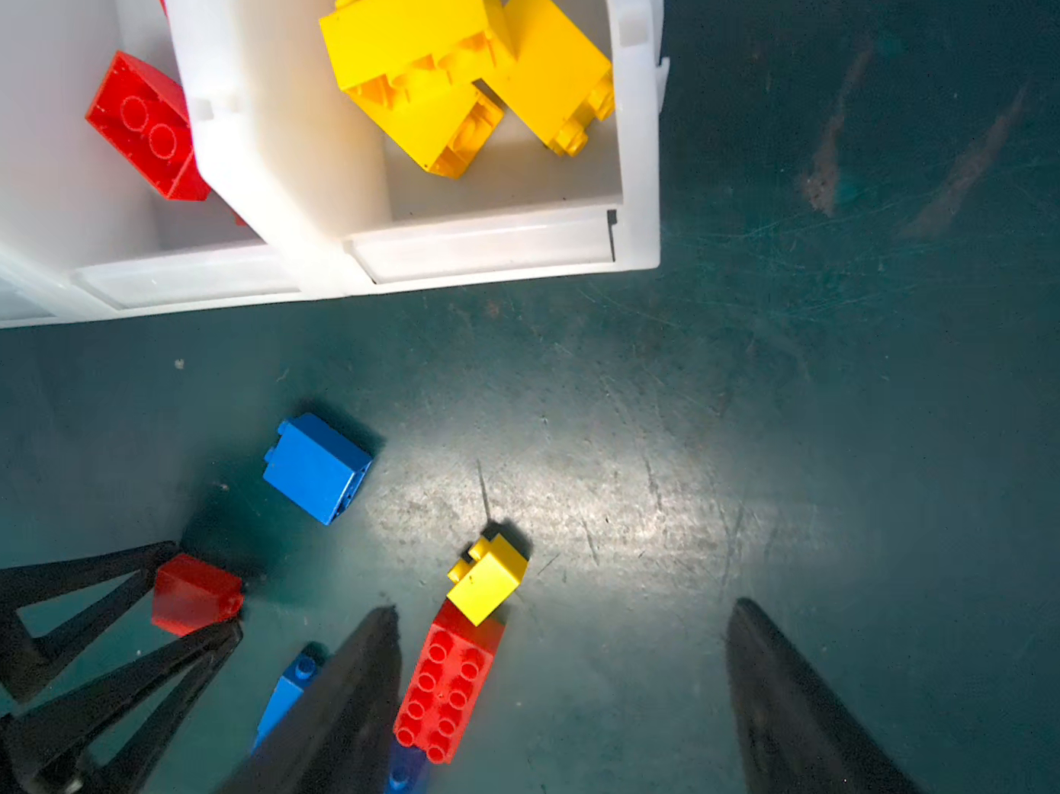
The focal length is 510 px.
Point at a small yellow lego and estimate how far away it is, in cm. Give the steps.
Pixel: (489, 580)
Opposite edges: (456, 605), (513, 547)
Apparent span = √((513 - 456)² + (605 - 547)²) = 81 px
Actual span ≈ 3.6 cm
Depth = focal length × actual span / apparent span = 510 × 3.6 / 81 = 22.7 cm
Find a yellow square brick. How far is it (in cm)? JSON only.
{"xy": [413, 40], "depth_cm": 14.4}
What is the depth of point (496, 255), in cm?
18.1
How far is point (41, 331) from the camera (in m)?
0.270
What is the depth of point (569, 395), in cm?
22.3
